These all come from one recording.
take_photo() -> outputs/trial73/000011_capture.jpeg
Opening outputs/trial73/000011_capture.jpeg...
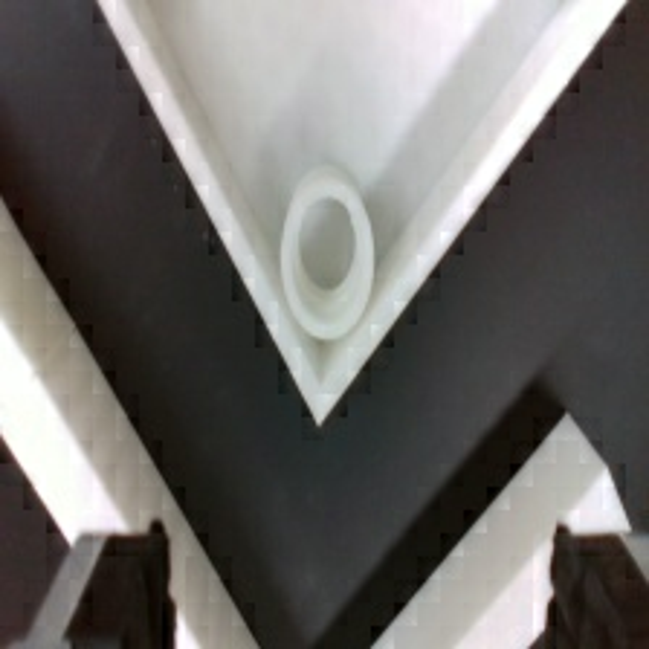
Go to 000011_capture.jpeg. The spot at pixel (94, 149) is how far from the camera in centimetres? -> 17.6
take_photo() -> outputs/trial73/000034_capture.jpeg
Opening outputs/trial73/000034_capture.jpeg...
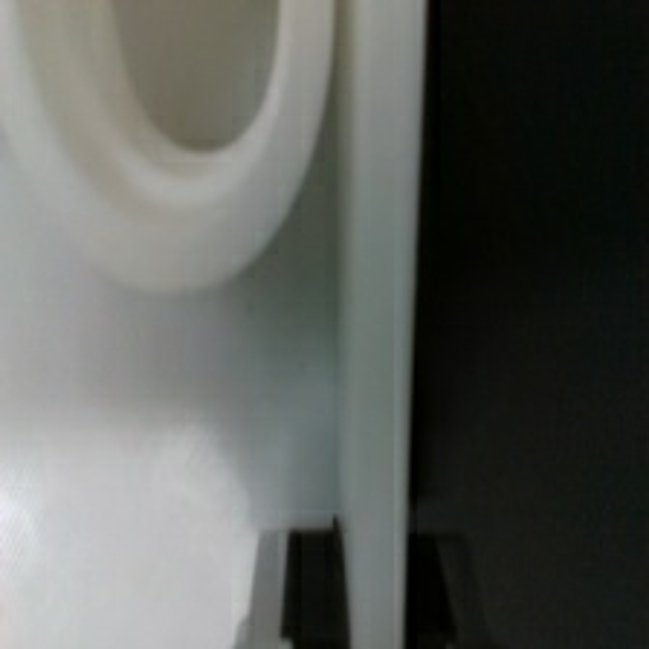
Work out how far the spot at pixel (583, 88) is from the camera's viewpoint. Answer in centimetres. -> 9.4
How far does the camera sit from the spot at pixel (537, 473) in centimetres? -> 11.1
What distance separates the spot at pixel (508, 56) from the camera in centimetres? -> 9.2
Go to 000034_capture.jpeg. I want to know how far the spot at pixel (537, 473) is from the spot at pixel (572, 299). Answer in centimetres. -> 2.5
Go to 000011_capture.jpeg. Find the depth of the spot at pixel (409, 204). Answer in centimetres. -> 18.2
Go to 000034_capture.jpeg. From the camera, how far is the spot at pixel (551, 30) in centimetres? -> 9.2
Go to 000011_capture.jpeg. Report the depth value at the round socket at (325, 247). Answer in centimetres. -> 18.5
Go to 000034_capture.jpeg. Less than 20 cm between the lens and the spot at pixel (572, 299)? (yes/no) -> yes
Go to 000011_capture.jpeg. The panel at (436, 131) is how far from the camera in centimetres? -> 17.8
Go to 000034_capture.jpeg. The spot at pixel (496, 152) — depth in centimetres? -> 9.5
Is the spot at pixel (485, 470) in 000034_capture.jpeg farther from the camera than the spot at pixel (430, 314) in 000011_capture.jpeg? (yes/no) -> no
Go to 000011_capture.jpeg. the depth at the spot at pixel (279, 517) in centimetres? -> 20.5
